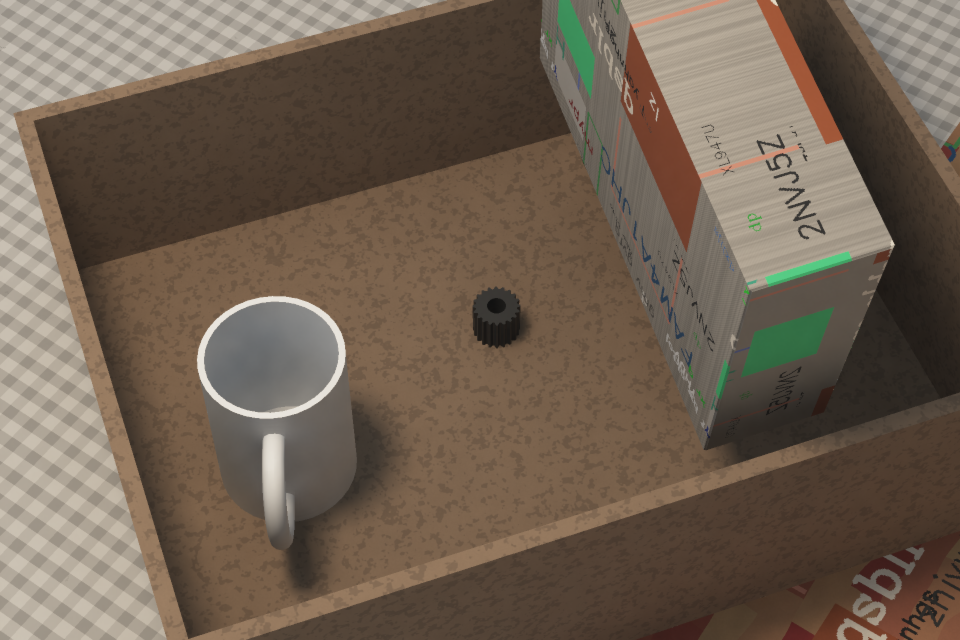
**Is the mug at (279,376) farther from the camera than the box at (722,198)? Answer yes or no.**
yes

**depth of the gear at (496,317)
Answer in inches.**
37.6 in

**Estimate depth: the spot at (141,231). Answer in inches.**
39.1 in

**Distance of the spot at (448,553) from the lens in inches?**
35.5 in

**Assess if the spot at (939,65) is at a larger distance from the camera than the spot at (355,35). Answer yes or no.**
yes

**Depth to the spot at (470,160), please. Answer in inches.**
41.0 in

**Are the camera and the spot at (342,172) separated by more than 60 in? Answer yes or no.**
no

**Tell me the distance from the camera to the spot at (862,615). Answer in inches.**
34.9 in

